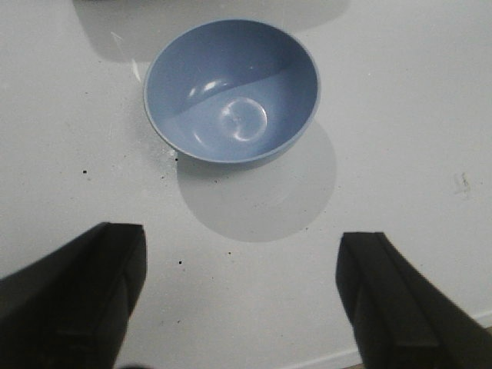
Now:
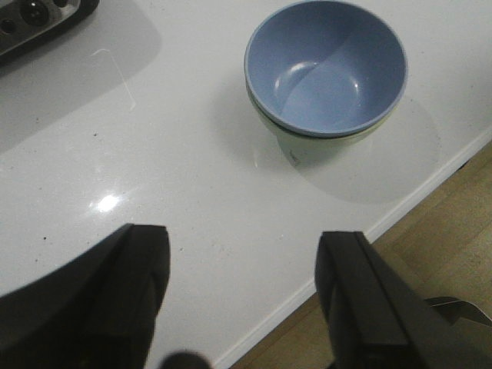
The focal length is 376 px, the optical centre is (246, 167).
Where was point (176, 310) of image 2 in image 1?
[283, 288]
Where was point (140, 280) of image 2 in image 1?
on the gripper
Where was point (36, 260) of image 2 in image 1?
[163, 178]
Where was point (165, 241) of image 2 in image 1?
on the gripper
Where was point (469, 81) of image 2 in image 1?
out of view
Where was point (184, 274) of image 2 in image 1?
[302, 254]
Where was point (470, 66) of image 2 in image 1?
out of view
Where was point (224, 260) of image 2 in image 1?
hidden
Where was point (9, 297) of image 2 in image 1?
on the gripper
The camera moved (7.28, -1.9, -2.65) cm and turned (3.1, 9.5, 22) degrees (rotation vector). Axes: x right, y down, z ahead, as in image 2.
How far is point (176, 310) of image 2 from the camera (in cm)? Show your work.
In image 1: (283, 288)
Lens distortion: small
With the camera's turn undone = (283, 288) rotated by (-3.1, -9.5, -22) degrees = (269, 298)
Disparity in x = 269 − 176 = 93 px
Pixels from centre = 269 − 246 = 23 px
Depth = (focal length × move right − pixels from centre × move ahead) / disparity = (376 × 7.28 − 23 × (-2.65)) / 93 = (2737.28 − (-60.95)) / 93 = 2798.23 / 93 = 30.1 cm
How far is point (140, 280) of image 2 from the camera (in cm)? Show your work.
In image 1: it moves with the camera, so can't triangulate
Depth by eye ≈ 8.9 cm
